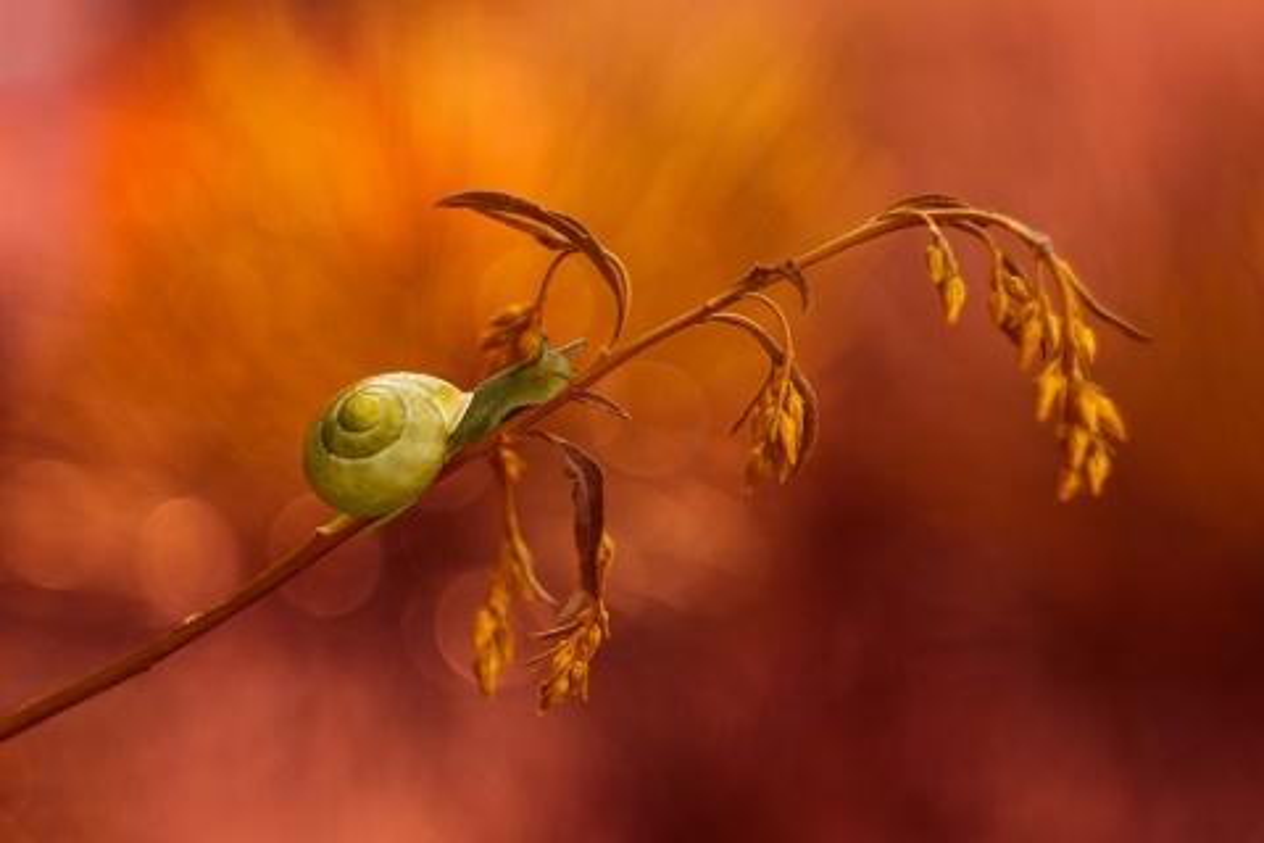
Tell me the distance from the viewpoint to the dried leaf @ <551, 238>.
0.262 meters
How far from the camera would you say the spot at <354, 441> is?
0.259 meters
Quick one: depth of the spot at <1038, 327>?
0.252 meters
